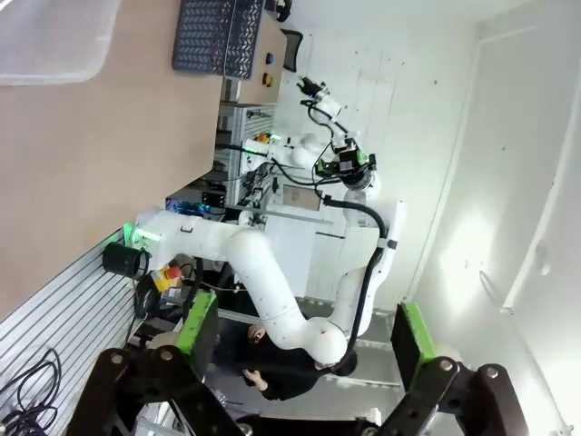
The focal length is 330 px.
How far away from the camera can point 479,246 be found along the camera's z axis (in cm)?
287.5

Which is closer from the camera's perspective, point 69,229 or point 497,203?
point 69,229

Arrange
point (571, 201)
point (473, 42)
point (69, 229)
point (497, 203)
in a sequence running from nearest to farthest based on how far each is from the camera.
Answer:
1. point (69, 229)
2. point (571, 201)
3. point (497, 203)
4. point (473, 42)

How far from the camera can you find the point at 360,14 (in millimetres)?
3232

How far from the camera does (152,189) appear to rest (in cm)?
68.5

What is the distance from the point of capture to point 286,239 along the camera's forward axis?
2304mm

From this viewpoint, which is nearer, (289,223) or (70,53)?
(70,53)

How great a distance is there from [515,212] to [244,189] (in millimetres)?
2226

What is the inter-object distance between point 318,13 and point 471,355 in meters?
3.95

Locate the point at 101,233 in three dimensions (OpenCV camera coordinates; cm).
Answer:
(-33.6, 2.0, 51.8)

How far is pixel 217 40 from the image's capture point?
2.015ft

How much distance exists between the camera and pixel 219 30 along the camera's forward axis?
0.60 m

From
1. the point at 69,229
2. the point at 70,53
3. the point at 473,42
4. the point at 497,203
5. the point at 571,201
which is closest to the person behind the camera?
the point at 70,53

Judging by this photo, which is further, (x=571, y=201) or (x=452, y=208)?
(x=452, y=208)

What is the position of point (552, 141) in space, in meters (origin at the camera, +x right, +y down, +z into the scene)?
(2.011, -0.627, 1.901)

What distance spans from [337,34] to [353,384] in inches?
163.01

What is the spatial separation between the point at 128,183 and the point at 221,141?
4.832 ft

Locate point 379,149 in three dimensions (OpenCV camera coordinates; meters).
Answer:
(1.074, -0.891, 3.839)

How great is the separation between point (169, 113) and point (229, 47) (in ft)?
0.65

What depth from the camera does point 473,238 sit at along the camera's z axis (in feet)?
10.02

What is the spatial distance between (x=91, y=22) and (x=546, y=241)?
8.697ft

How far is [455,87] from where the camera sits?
134.04 inches

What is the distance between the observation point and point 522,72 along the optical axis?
7.628 ft
